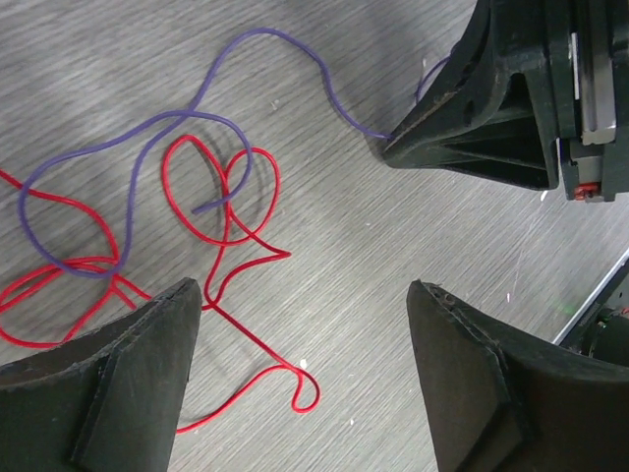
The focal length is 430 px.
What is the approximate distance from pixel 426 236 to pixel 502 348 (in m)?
0.179

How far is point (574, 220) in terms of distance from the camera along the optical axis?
14.20 inches

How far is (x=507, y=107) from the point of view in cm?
13.5

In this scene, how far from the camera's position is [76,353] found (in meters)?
0.083

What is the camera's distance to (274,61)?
0.181 meters

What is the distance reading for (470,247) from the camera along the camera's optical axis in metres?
0.286

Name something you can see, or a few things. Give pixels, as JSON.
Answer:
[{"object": "purple cable", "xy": [116, 142]}, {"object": "red cable", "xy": [227, 241]}]

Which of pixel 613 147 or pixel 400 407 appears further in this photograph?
pixel 400 407

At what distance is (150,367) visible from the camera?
10.1 cm

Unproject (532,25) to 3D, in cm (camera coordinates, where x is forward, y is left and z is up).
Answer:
(10.4, -5.4, 5.2)

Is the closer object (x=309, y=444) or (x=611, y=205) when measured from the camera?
(x=309, y=444)

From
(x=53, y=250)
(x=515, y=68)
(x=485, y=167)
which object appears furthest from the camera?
(x=485, y=167)

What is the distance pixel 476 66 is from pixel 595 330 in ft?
1.169

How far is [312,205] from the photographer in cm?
20.8

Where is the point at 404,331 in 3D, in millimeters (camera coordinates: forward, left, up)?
(268, -57, -61)

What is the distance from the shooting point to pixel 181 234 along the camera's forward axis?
0.575 feet

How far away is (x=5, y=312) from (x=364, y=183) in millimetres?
163

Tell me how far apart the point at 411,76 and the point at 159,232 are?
15.1 centimetres
